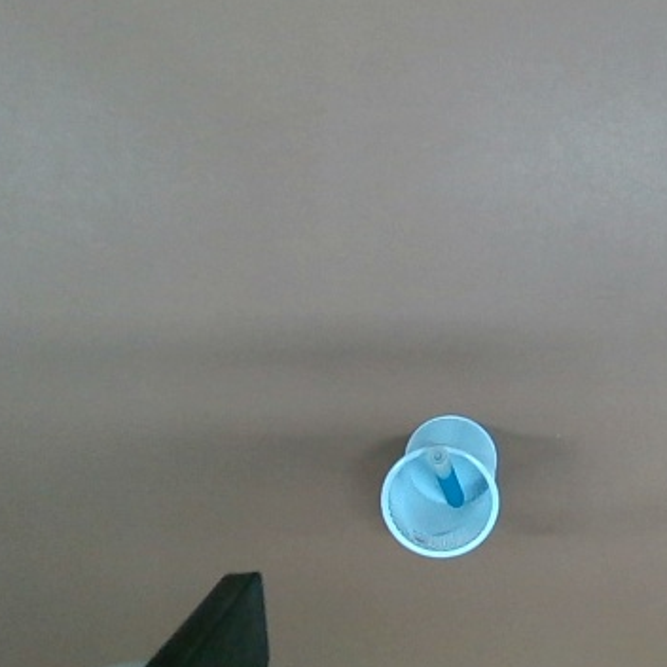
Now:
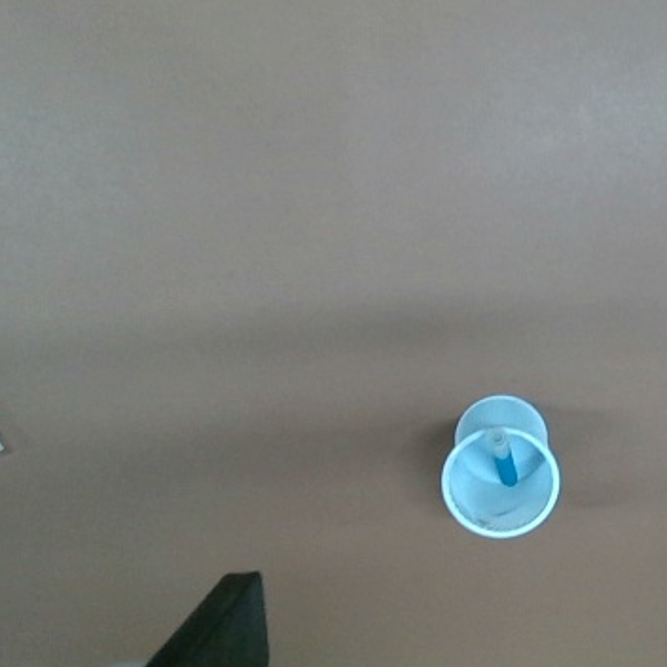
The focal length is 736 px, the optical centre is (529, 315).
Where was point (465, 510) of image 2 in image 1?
[403, 527]
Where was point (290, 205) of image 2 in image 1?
[260, 212]
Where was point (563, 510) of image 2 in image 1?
[506, 535]
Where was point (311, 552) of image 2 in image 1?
[253, 559]
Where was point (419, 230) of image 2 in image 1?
[384, 245]
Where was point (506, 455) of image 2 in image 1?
[449, 475]
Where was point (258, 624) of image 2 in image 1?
on the gripper
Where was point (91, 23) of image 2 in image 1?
[80, 21]
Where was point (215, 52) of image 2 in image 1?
[197, 57]
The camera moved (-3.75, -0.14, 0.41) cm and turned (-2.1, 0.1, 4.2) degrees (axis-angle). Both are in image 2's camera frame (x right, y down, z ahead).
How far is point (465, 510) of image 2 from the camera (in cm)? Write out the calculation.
In image 1: (403, 527)
Lens distortion: small
With the camera's turn undone = (403, 527) rotated by (2.1, -0.1, -4.2) degrees = (418, 507)
Parallax in x = 418 - 465 = -47 px
Pixels from centre = 418 - 529 = -111 px
Depth = (focal length * move right - pixels from centre * move ahead) / parallax = (736 * (-3.75) - (-111) * 0.41) / (-47) = (-2760 - (-45.51)) / (-47) = -2714.49 / (-47) = 57.8 cm
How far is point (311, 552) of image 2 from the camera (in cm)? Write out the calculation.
In image 1: (253, 559)
Lens distortion: small
With the camera's turn undone = (253, 559) rotated by (2.1, -0.1, -4.2) degrees = (272, 549)
Parallax in x = 272 - 311 = -39 px
Pixels from centre = 272 - 529 = -257 px
Depth = (focal length * move right - pixels from centre * move ahead) / parallax = (736 * (-3.75) - (-257) * 0.41) / (-39) = (-2760 - (-105.37)) / (-39) = -2654.63 / (-39) = 68.1 cm
